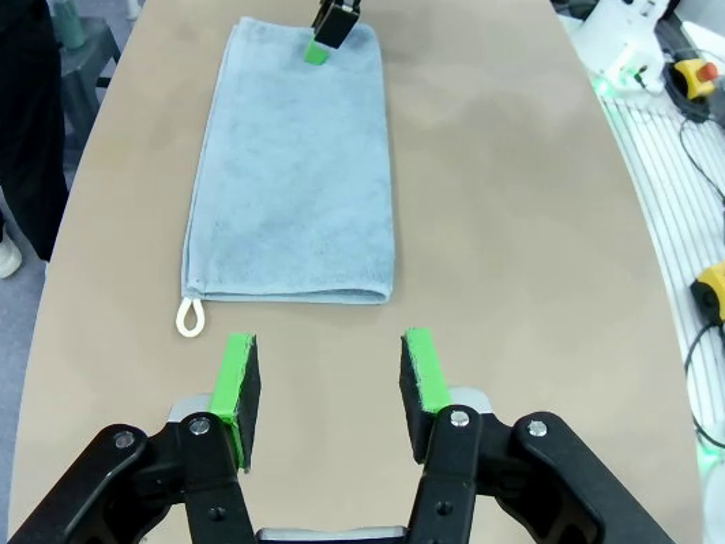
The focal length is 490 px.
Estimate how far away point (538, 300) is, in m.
0.415
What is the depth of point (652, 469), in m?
0.338
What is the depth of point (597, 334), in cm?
40.2
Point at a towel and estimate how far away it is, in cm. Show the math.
Pixel: (297, 164)
Edge pixels: (197, 176), (391, 185)
Size in the image = sqrt((391 - 197)^2 + (185 - 176)^2) = 194 px
True size ≈ 17.9 cm
Distance from the camera = focal length * true size / size in the image = 490 * 17.9 / 194 = 45.2 cm
